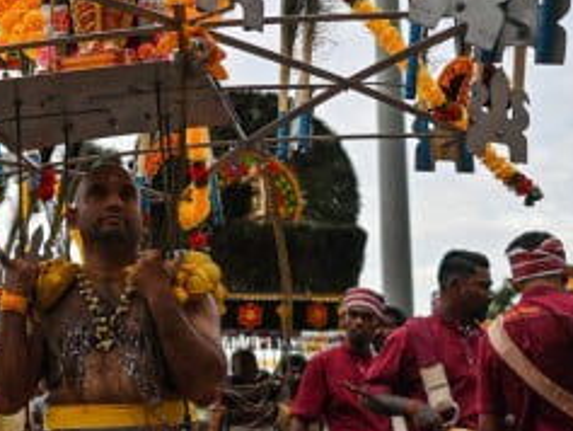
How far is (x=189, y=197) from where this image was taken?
313 inches

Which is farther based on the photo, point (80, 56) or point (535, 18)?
point (80, 56)

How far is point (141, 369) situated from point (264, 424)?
6598 mm

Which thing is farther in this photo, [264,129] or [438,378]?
[438,378]

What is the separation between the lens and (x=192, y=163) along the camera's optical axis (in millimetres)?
7111

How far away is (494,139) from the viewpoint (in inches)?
184

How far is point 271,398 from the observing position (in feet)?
35.3

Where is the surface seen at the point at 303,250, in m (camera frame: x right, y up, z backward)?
(0.23, -0.51, -19.69)

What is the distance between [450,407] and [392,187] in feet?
13.2

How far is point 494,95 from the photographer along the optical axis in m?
4.62

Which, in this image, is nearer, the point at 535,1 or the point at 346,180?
the point at 535,1

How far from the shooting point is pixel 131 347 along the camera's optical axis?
427 centimetres

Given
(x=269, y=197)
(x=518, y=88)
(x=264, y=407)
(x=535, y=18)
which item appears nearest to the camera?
(x=535, y=18)

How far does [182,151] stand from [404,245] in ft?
21.1

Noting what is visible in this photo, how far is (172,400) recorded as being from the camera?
429 centimetres

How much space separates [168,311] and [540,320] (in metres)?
1.82

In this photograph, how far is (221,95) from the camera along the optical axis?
4.67 meters

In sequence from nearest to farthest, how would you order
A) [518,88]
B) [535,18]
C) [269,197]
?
[535,18] → [518,88] → [269,197]

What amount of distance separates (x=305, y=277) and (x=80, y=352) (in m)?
15.4

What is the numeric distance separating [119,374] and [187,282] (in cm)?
37

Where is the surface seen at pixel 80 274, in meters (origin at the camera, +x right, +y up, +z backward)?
(-0.69, -0.20, -4.46)

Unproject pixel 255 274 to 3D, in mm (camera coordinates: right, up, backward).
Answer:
(-460, -854, -19454)

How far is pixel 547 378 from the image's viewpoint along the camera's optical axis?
17.5ft
